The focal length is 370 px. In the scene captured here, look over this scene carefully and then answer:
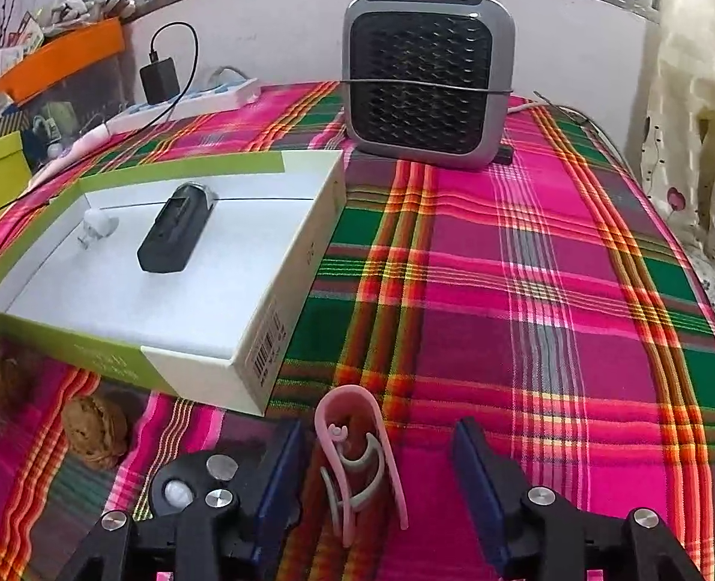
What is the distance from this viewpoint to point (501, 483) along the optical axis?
0.075m

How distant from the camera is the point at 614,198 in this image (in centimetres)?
23.7

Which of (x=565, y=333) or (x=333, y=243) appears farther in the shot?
(x=333, y=243)

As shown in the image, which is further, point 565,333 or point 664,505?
point 565,333

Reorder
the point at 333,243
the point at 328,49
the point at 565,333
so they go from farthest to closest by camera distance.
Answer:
the point at 328,49
the point at 333,243
the point at 565,333

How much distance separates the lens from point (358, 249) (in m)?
0.192

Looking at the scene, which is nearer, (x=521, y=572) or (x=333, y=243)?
(x=521, y=572)

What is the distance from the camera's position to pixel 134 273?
0.192 metres

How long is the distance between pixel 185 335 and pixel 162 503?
87 millimetres

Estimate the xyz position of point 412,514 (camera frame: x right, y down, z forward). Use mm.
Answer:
(17, 70, 100)

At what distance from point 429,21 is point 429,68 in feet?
0.110

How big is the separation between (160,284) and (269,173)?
0.093 metres

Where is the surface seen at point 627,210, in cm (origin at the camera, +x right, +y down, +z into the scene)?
(20.4, -6.8, 22.4)

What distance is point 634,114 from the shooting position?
1.405 feet

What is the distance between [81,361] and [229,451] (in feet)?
0.297

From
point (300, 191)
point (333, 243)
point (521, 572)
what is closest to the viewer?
point (521, 572)

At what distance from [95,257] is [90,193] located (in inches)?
3.51

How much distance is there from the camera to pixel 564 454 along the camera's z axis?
10.8cm

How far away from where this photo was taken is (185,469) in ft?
0.296

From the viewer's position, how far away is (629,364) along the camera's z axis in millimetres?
131

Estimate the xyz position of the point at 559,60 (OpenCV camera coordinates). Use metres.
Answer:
(0.296, -0.362, 0.421)

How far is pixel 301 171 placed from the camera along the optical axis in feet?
0.699

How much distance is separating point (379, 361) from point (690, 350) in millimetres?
165
